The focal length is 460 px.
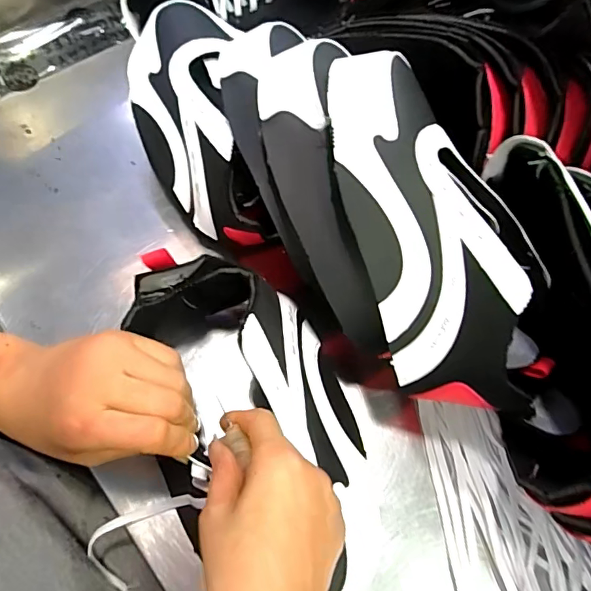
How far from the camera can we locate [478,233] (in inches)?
10.90

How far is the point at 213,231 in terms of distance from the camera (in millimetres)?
390

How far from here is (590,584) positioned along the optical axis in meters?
0.310

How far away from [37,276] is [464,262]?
36.0 cm

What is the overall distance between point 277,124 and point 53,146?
0.273 m

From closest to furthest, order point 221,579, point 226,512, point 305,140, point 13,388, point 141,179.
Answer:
point 221,579, point 226,512, point 13,388, point 305,140, point 141,179

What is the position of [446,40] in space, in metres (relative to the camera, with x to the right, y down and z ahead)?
(0.116, -0.196, 0.356)

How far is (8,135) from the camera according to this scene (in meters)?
0.464

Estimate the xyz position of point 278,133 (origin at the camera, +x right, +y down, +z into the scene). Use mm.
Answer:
(-11, -107, 307)

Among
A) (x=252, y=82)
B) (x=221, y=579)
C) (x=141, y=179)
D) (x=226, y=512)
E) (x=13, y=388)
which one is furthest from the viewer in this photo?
(x=141, y=179)

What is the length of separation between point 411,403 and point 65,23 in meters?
0.545

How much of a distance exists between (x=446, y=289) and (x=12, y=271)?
370 millimetres

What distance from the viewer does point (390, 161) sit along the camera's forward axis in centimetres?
28.1

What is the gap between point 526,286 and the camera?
0.891 feet

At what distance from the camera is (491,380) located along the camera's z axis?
275mm

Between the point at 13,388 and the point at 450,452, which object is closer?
the point at 13,388

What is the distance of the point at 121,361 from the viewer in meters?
0.263

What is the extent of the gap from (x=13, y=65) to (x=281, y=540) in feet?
1.761

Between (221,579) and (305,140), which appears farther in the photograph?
(305,140)

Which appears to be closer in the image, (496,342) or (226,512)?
(226,512)

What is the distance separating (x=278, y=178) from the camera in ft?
0.989

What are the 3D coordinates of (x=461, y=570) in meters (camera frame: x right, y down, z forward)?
(0.113, 0.187, 0.316)

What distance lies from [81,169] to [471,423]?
414 mm
